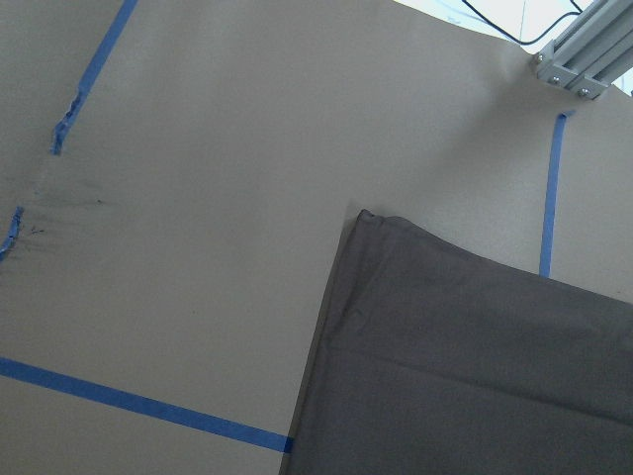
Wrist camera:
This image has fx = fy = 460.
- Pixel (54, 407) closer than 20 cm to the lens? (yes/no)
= no
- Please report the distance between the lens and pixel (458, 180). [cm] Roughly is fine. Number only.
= 40
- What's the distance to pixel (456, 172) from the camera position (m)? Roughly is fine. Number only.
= 0.40
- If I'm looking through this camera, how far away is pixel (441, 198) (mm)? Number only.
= 388
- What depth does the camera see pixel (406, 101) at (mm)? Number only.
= 410
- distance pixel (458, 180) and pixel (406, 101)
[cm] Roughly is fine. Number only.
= 8
